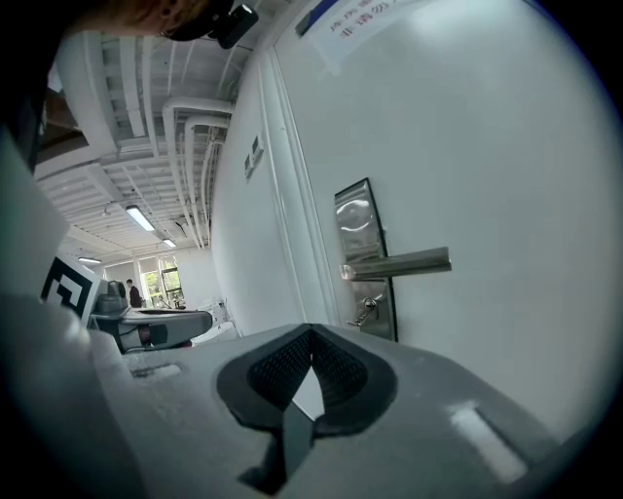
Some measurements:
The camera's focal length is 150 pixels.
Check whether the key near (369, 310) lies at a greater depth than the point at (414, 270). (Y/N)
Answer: Y
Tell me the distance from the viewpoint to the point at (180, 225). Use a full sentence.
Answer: Measured from the camera, the point at (180, 225) is 267.2 centimetres away.
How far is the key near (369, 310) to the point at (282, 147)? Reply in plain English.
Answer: Straight-line distance, the key near (369, 310) to the point at (282, 147): 40.8 centimetres.
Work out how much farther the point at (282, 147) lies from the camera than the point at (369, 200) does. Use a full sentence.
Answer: The depth of the point at (282, 147) exceeds that of the point at (369, 200) by 13.0 centimetres.
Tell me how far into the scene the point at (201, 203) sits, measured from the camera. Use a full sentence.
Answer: The estimated depth of the point at (201, 203) from the camera is 203.8 centimetres.
